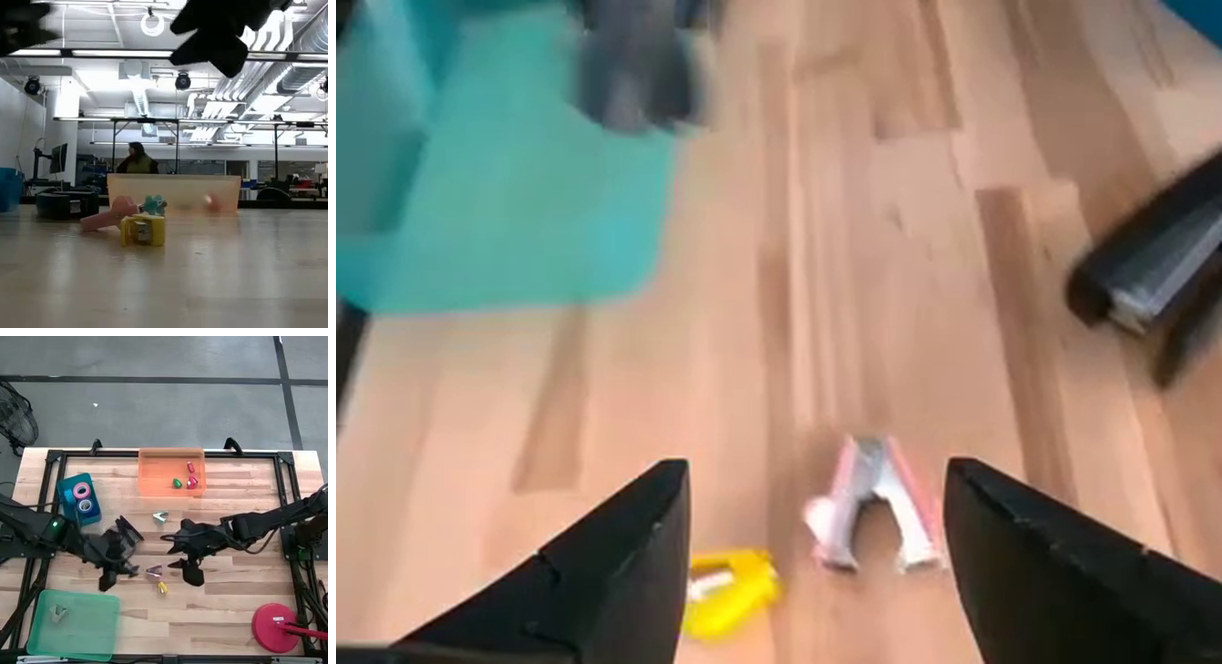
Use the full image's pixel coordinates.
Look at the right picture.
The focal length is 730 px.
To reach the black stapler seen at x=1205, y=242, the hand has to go right.
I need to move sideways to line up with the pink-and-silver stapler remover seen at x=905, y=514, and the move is 4.1 centimeters to the right.
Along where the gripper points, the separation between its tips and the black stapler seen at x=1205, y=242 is 17.7 centimeters.
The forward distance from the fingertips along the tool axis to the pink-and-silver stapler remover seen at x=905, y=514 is 12.7 centimeters.
